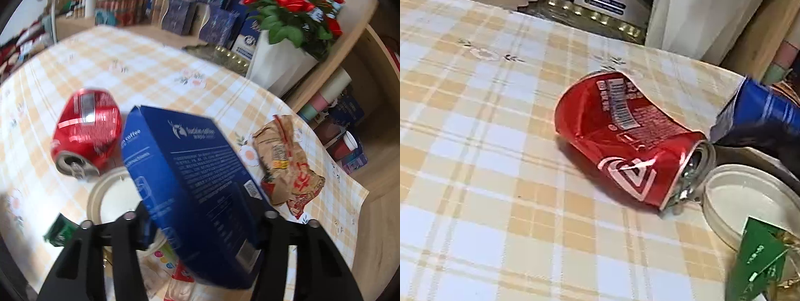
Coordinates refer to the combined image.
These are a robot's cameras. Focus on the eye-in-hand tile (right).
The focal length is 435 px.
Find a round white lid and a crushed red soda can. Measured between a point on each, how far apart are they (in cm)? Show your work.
Round white lid: pixel (754, 204), depth ≈ 33.5 cm
Crushed red soda can: pixel (633, 137), depth ≈ 28.0 cm
Difference across the image ≈ 11.1 cm
Depth difference = 33.5 - 28.0 = 5.5 cm
Total distance = √(difference across the image² + depth difference²) = √(11.1² + 5.5²) = 12.4 cm
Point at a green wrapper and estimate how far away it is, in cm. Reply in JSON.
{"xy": [757, 261], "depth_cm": 22.4}
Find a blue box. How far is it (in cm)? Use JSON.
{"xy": [774, 112], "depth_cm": 28.3}
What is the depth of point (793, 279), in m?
0.242
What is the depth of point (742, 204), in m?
0.330
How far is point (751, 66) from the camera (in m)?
0.634
